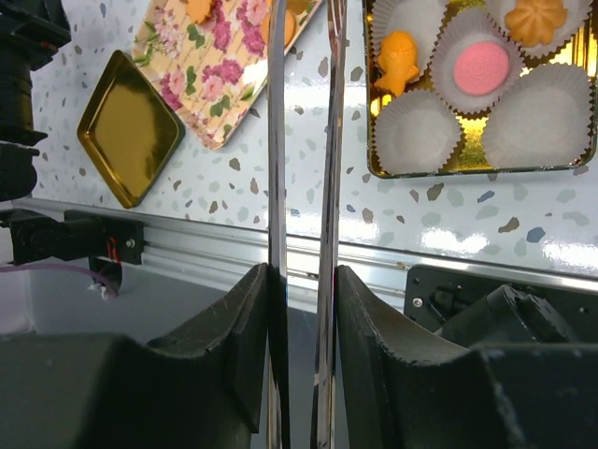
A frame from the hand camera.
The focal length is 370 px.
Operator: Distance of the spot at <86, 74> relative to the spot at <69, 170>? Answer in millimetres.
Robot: About 170 mm
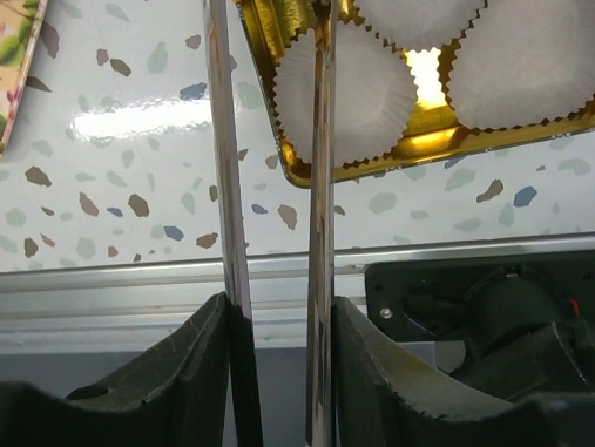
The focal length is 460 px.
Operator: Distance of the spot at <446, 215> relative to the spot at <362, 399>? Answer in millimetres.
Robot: About 247 mm
